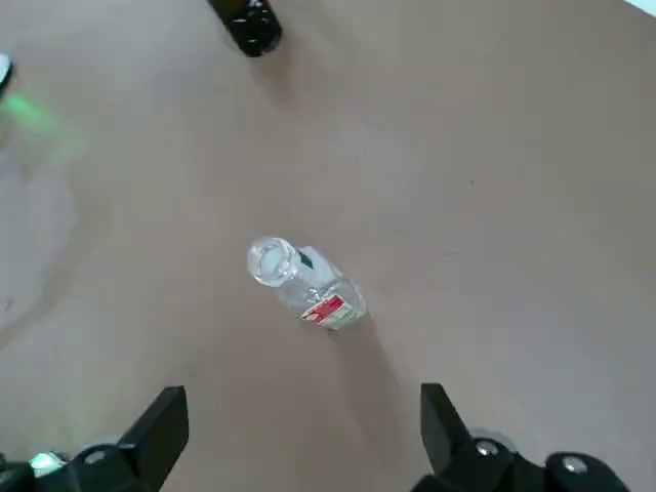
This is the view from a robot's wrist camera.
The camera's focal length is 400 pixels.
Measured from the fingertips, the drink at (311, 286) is 21.0 cm away.
